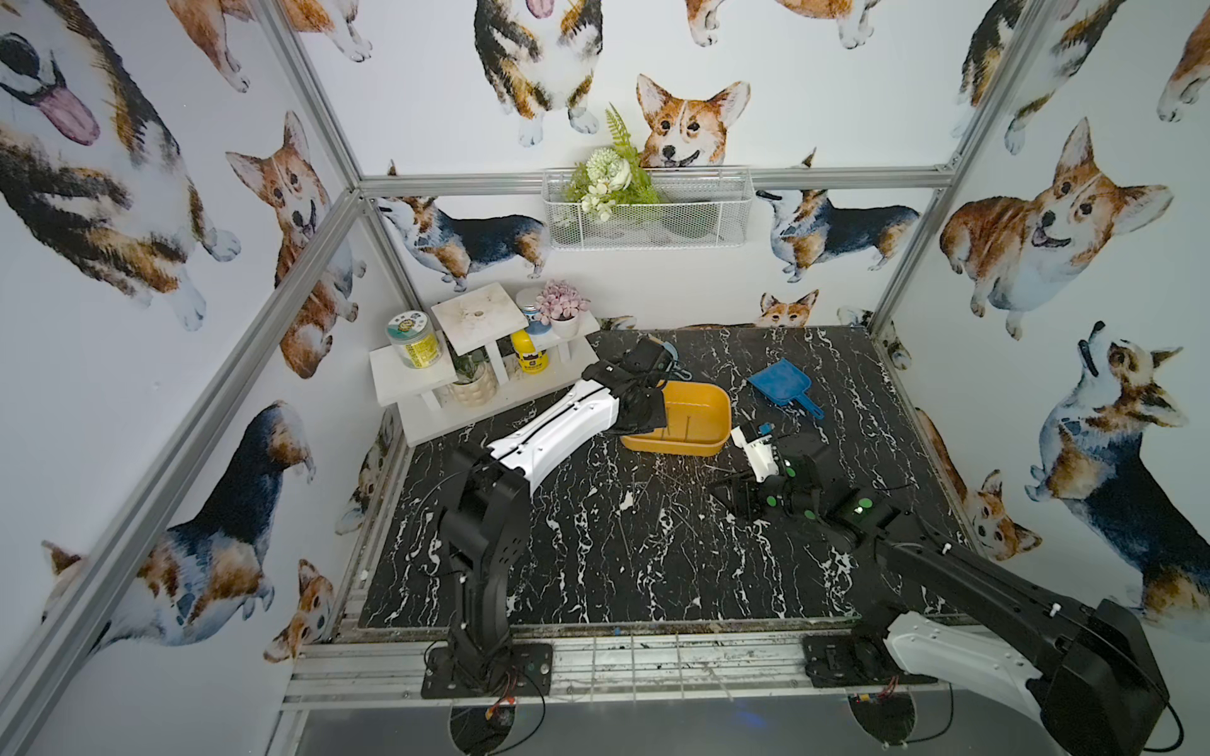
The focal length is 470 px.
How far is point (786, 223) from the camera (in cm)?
104.9
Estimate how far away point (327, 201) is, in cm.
86.9
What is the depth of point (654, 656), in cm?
77.0
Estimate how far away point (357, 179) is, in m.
0.920
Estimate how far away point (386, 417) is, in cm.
106.2
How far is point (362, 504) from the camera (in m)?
0.966
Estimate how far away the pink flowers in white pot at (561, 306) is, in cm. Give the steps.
Real span: about 9.4 cm
Endpoints: (547, 325), (575, 288)
Apparent span = sqrt((575 - 547)^2 + (325 - 288)^2) = 46 px
Depth = focal length * real span / apparent span = 470 * 9.4 / 46 = 96.0 cm
